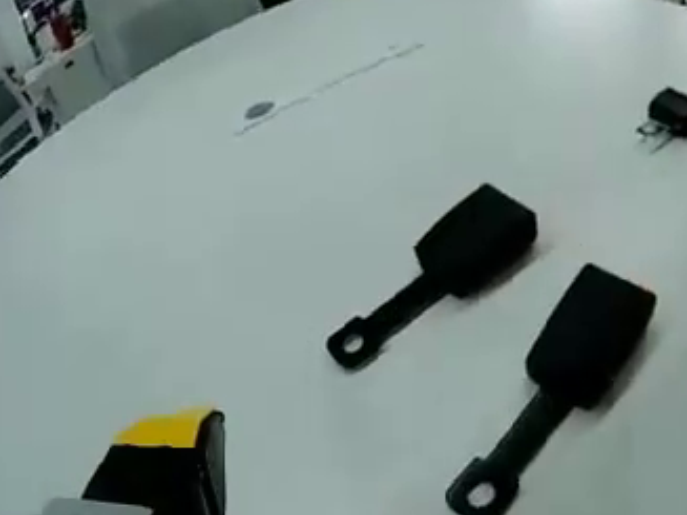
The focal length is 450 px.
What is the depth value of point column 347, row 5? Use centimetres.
73.2 cm.

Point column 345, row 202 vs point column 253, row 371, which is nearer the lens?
Point column 253, row 371.

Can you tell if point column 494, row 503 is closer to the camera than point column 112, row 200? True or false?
True.

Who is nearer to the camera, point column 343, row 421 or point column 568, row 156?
Point column 343, row 421.

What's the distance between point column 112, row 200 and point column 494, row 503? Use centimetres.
48.1 cm.

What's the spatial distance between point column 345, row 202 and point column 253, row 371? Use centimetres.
15.3 cm.

